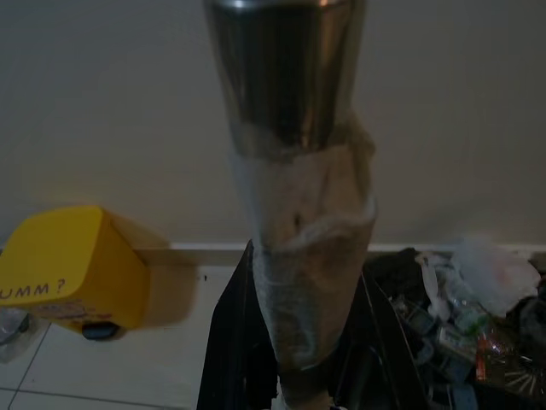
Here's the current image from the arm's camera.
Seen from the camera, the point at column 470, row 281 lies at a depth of 76.9 cm.
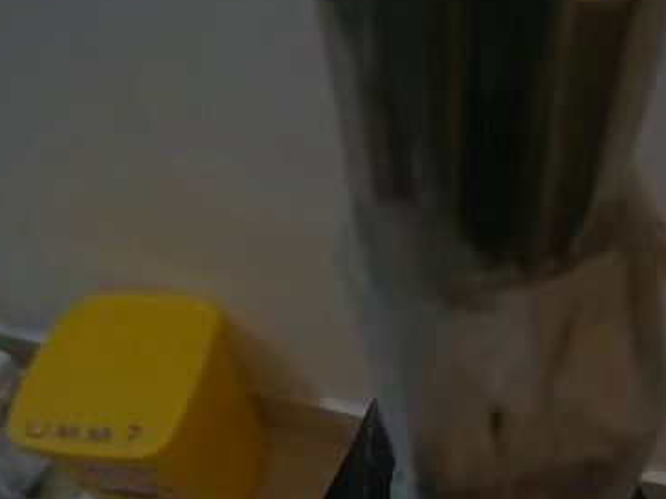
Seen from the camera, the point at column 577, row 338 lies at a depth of 6.3 cm.
